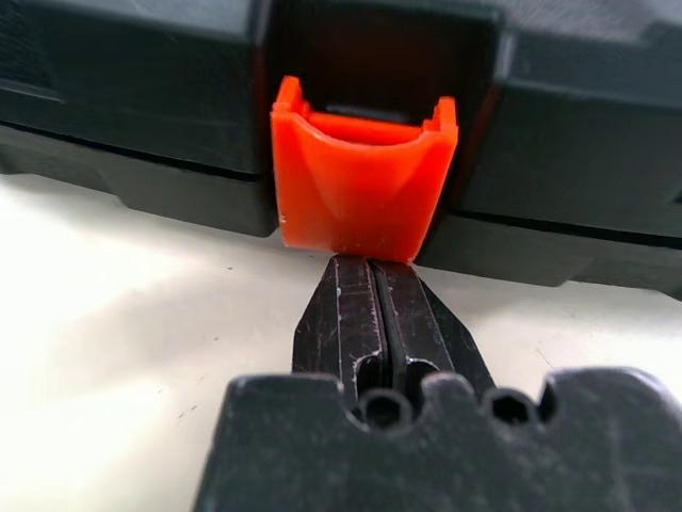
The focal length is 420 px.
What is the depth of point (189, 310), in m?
0.098
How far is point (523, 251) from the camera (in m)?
0.085
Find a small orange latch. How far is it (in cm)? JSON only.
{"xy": [362, 172], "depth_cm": 6.5}
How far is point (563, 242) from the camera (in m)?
0.080
